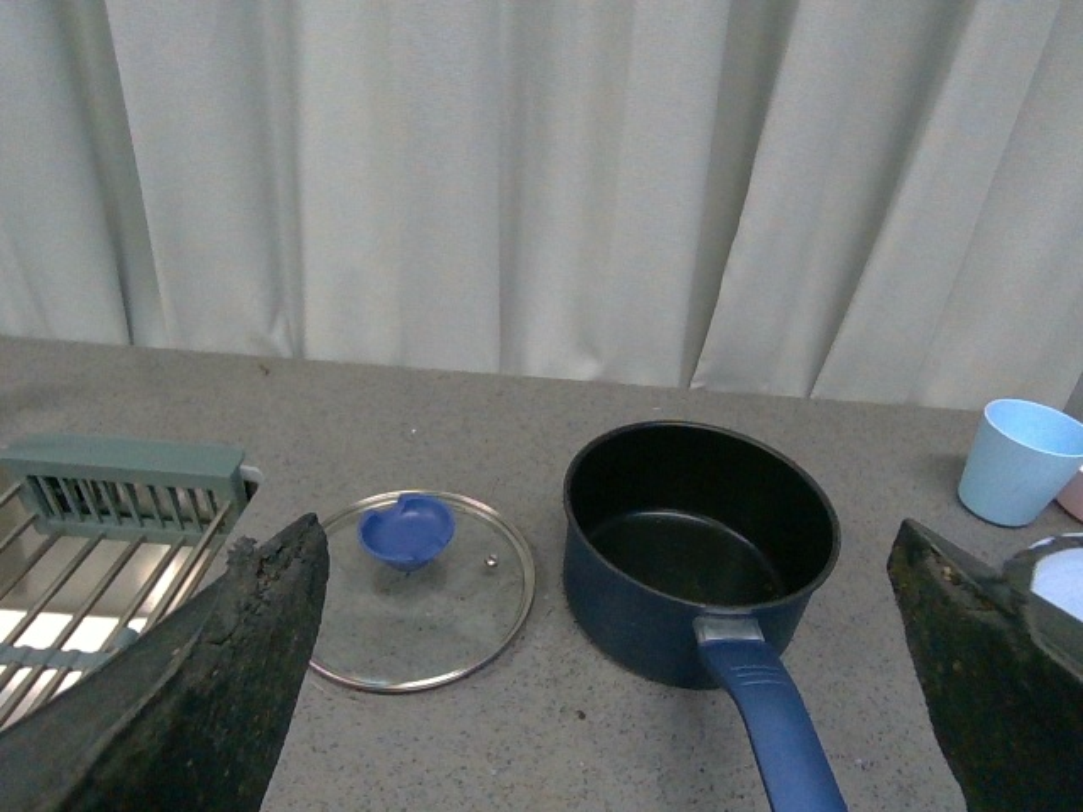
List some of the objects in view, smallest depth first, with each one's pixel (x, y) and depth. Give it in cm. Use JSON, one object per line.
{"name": "glass pot lid", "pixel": [386, 628], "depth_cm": 43.3}
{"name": "dark blue saucepan", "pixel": [694, 554], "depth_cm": 49.5}
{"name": "light blue cup", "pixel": [1022, 454], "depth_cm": 51.3}
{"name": "pink cup", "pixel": [1072, 496], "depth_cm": 55.1}
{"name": "dish drying rack", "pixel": [102, 538], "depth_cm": 57.6}

